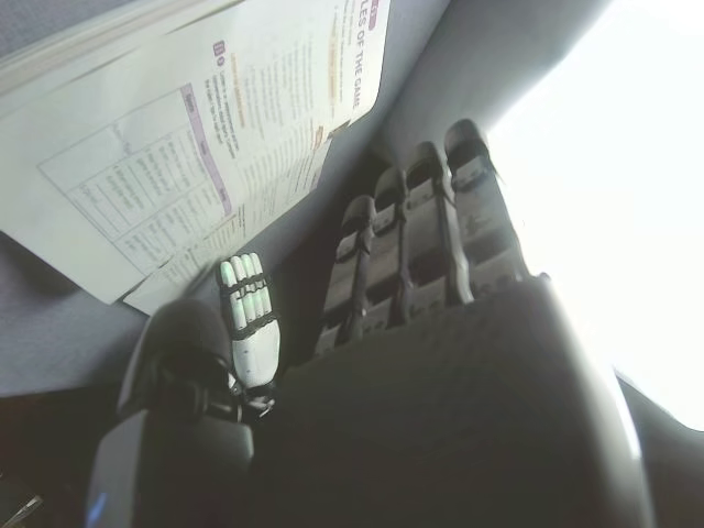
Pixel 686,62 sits 356mm from the camera.
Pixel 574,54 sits 407mm from the camera.
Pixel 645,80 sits 384mm from the camera.
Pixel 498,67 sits 462mm from the camera.
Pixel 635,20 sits 360mm from the camera.
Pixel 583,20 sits 383mm from the camera.
